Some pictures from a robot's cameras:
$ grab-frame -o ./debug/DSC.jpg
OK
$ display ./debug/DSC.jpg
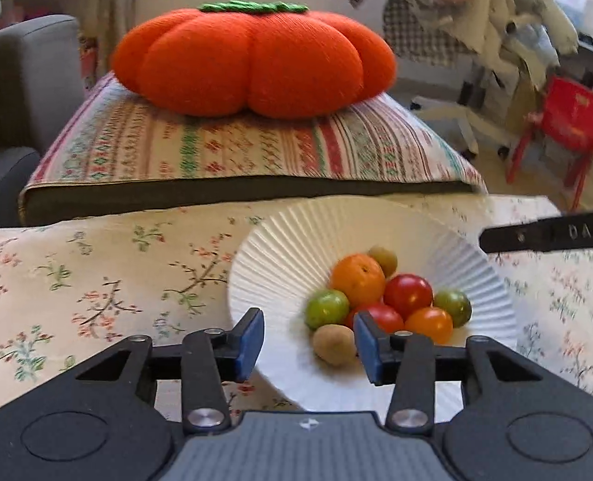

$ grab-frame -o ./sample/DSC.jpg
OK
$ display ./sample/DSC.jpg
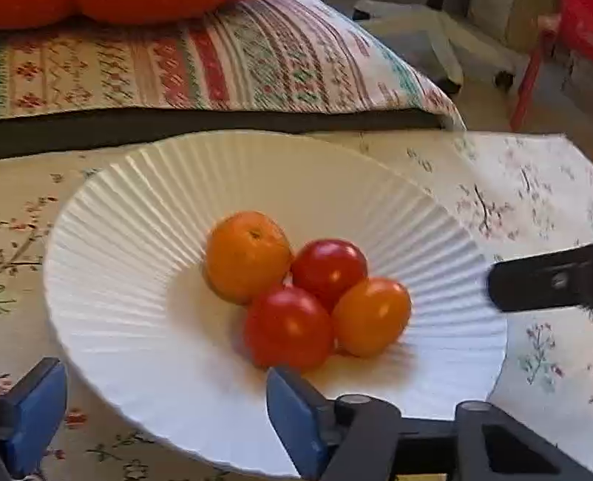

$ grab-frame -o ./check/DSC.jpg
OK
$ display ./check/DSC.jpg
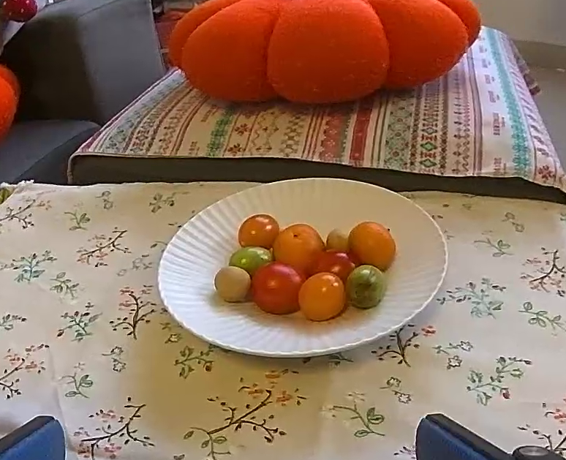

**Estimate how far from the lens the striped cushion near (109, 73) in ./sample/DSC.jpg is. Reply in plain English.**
Around 0.333 metres.

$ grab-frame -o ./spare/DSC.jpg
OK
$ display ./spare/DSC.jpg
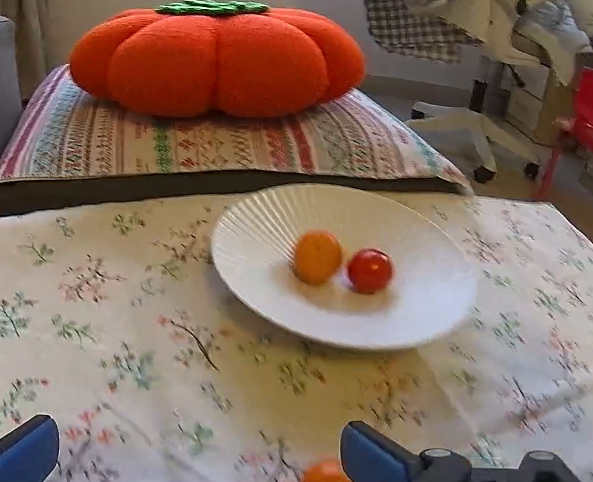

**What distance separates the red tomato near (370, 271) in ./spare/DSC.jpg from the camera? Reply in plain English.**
Roughly 0.378 metres.

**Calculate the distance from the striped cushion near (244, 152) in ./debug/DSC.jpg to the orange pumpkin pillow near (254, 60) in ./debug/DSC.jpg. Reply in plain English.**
About 0.094 metres.

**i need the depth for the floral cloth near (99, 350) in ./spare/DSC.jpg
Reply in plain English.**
I'd estimate 0.302 metres.

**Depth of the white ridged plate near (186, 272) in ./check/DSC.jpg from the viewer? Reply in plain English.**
It's 0.405 metres away.

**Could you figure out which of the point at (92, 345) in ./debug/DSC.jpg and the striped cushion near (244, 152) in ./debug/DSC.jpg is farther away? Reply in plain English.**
The striped cushion near (244, 152) in ./debug/DSC.jpg is the farther one.

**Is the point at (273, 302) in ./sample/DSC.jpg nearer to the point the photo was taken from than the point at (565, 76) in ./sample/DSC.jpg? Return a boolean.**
true

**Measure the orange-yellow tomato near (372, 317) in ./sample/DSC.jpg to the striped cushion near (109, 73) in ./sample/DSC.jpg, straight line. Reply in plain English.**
approx 0.230 metres

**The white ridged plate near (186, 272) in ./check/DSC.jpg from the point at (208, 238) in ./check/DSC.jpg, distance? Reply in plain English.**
Close to 0.046 metres.

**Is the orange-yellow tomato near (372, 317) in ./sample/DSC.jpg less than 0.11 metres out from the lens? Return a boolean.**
false

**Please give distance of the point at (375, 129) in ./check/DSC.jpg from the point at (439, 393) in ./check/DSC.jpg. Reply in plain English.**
I get 0.287 metres.

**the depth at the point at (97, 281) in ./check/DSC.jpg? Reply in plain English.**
It's 0.457 metres away.

